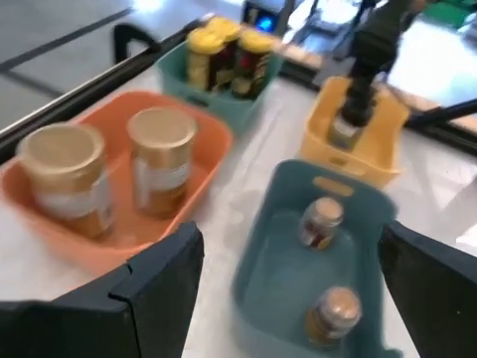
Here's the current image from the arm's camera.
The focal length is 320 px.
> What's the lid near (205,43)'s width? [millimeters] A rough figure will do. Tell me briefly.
Best guess: 51 mm.
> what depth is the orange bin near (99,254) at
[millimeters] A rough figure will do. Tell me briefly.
Approximately 245 mm.
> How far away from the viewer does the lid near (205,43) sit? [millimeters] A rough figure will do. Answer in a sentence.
That's 449 mm.
